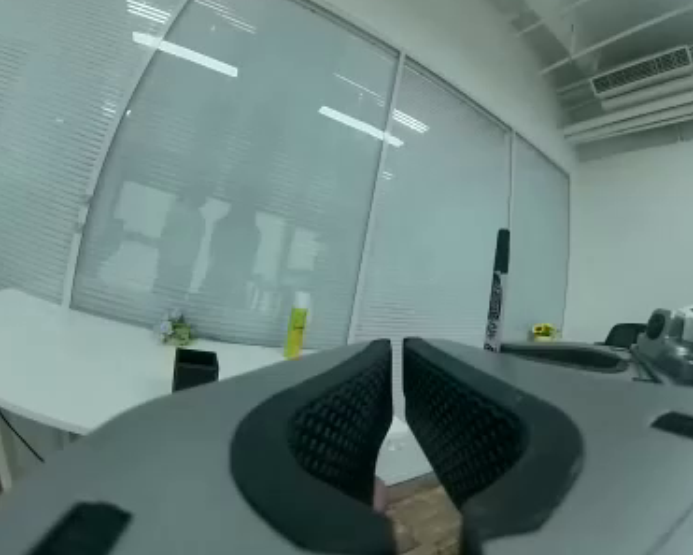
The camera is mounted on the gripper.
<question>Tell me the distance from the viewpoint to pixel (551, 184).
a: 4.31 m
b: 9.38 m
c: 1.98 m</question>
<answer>c</answer>
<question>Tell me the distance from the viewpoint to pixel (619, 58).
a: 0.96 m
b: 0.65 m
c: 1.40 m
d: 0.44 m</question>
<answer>c</answer>
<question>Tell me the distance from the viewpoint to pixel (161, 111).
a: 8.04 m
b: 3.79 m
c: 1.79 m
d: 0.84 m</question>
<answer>d</answer>
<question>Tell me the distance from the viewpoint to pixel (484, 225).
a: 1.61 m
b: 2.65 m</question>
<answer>a</answer>
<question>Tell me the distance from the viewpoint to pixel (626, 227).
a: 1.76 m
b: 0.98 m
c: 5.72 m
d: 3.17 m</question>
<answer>a</answer>
